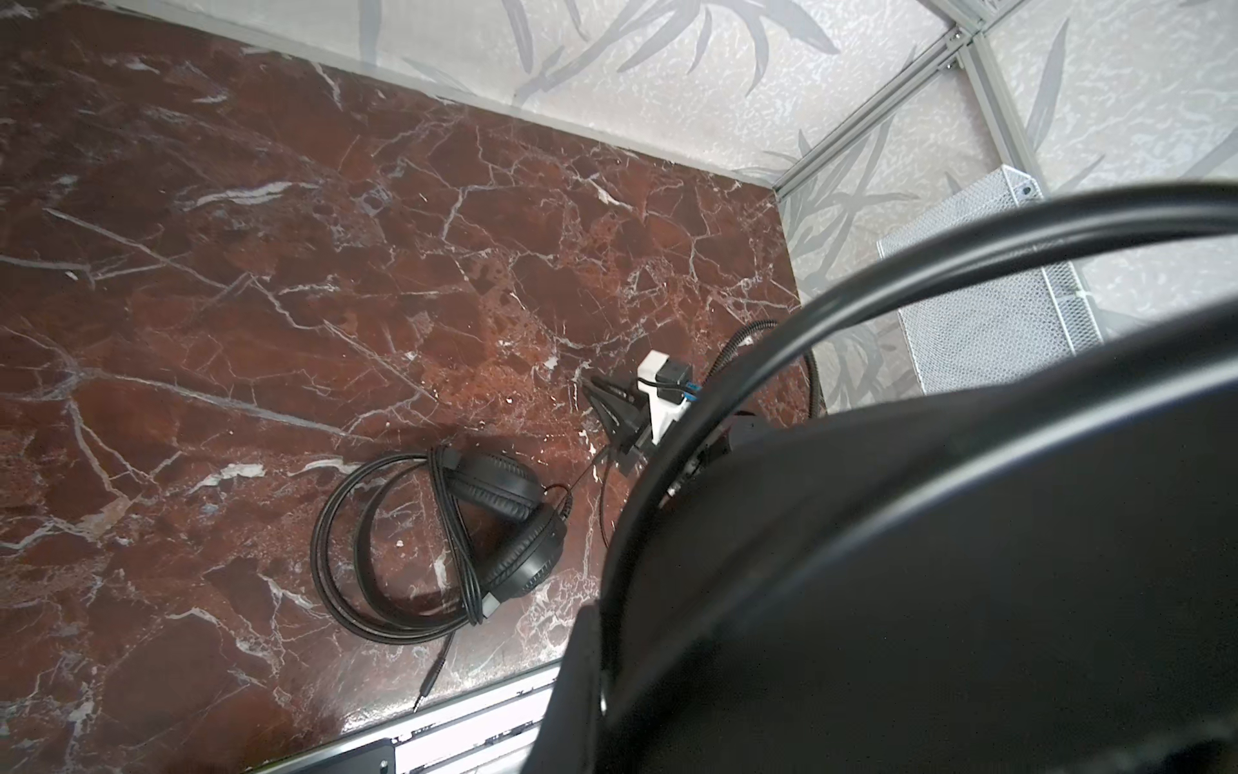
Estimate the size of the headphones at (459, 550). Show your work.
True size ≈ 23.9 cm
Opposite edges: (314, 529), (555, 565)
Apparent size = sqrt((555 - 314)^2 + (565 - 529)^2) = 244 px
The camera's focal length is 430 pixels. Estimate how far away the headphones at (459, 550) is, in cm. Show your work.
Distance from the camera = focal length * true size / apparent size = 430 * 23.9 / 244 = 42.1 cm
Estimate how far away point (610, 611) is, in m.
0.09
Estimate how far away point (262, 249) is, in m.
0.47
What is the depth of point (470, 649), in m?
0.46
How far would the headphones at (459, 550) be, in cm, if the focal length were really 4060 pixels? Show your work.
Distance from the camera = focal length * true size / apparent size = 4060 * 23.9 / 244 = 397.7 cm
